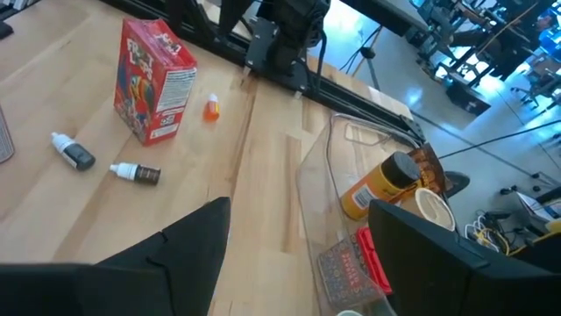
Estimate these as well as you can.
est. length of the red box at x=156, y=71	14 centimeters
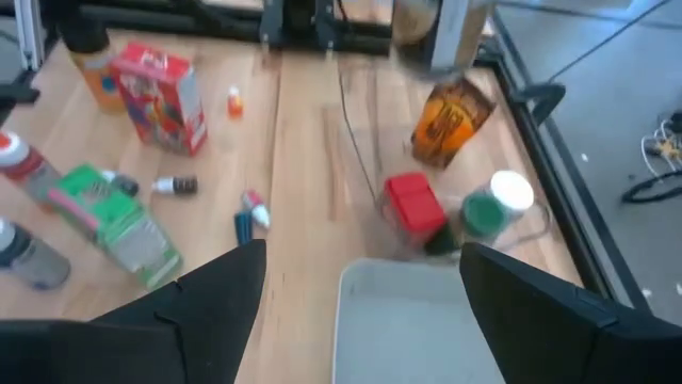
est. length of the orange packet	12 centimeters
